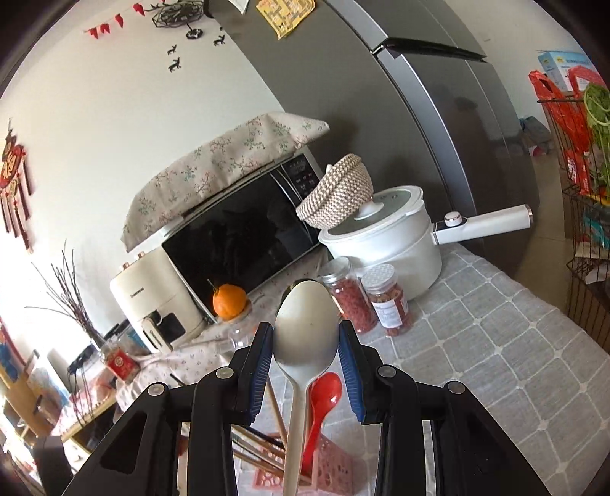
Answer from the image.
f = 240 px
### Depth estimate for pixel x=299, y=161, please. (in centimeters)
58.4 centimeters.

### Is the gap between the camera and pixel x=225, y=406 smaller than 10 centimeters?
Yes.

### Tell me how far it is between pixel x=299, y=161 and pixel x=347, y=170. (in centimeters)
24.1 centimeters.

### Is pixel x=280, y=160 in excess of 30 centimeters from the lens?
Yes.

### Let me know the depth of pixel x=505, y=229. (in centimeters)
29.8 centimeters.

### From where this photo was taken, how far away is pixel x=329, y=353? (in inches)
4.3 inches.

